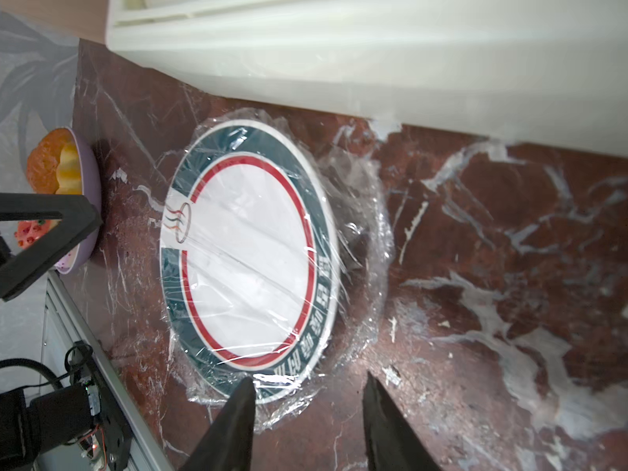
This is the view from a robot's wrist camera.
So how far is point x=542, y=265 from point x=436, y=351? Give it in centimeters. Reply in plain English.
The vector from point x=542, y=265 to point x=436, y=351 has a length of 5.6cm.

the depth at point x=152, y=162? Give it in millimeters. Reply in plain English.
From the viewpoint of this photo, point x=152, y=162 is 284mm away.

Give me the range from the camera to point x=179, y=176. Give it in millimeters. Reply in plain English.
From the viewpoint of this photo, point x=179, y=176 is 226mm away.

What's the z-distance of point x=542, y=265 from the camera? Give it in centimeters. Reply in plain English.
Point x=542, y=265 sits 10.8cm from the camera.

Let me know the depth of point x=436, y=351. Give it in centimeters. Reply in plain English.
Point x=436, y=351 sits 13.0cm from the camera.

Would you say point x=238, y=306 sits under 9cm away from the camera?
No

